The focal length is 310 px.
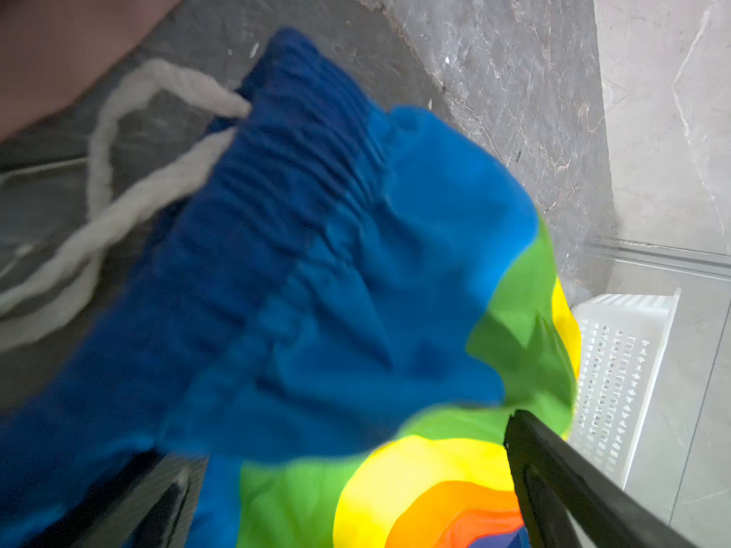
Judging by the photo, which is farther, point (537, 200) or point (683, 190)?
point (683, 190)

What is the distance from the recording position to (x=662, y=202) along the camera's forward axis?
0.521 m

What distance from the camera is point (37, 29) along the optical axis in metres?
0.063

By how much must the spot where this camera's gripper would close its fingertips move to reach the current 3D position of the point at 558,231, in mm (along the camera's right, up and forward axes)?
(222, 93, 255)

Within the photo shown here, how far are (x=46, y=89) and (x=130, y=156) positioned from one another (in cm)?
1.9

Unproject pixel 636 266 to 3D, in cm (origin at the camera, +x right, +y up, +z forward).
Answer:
(60.1, 1.6, 69.4)

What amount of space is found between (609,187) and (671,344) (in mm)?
376

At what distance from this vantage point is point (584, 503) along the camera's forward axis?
2.57 inches

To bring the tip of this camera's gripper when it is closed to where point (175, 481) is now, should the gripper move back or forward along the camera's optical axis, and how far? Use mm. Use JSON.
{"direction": "back", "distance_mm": 17}

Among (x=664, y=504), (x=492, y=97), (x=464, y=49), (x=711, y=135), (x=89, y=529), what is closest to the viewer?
(x=89, y=529)

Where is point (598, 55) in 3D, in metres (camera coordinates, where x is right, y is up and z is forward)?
(0.258, 0.227, 0.337)

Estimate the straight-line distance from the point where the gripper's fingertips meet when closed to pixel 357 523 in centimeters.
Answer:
9.3

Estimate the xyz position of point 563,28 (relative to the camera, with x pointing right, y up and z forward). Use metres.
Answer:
(0.160, 0.186, 0.245)

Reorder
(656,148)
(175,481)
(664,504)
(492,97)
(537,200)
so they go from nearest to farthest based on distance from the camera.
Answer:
1. (175,481)
2. (492,97)
3. (537,200)
4. (656,148)
5. (664,504)

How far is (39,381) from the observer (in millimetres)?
77

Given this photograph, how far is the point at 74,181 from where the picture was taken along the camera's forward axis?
0.073 m

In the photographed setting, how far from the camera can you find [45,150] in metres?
0.068

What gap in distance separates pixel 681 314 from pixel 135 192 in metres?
0.894

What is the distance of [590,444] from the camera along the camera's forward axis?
1.453 feet

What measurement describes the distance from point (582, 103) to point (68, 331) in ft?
1.383

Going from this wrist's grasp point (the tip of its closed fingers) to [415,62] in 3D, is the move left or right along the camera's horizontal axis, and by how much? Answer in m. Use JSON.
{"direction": "right", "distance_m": 0.026}

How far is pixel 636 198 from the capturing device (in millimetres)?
539

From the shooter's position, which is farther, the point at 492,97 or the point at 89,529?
the point at 492,97

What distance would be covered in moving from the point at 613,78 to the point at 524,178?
23.4cm

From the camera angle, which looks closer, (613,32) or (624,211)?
(613,32)

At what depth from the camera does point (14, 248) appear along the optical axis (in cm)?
6.9

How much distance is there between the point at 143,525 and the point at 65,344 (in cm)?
4.7
